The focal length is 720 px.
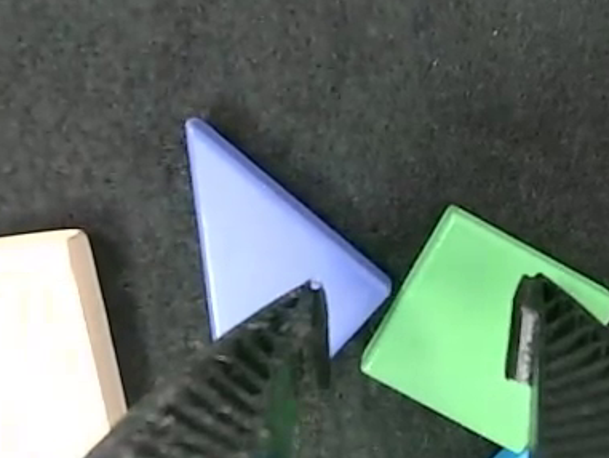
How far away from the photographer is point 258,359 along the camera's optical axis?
11.3cm

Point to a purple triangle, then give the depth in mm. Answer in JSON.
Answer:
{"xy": [261, 237], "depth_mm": 132}

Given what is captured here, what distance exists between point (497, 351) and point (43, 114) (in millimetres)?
96

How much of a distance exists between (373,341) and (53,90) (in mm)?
76

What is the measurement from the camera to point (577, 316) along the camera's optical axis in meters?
0.110

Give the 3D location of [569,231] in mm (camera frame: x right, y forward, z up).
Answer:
(50, 132, 0)

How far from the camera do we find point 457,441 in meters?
0.145

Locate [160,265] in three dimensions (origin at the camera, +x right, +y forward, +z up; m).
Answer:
(-0.028, 0.147, -0.007)

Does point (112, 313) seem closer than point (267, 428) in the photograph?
No

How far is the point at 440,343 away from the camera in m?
0.131

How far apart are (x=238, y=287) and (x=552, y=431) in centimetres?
6.5

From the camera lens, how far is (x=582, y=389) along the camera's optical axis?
95mm

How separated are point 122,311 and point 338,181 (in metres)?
0.051

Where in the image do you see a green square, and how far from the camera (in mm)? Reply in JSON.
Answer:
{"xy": [475, 325], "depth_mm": 129}

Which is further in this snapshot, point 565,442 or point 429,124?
point 429,124

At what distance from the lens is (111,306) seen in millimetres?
150

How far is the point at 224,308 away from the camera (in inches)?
5.37

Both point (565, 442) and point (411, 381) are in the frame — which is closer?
point (565, 442)

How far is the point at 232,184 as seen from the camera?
0.429 feet
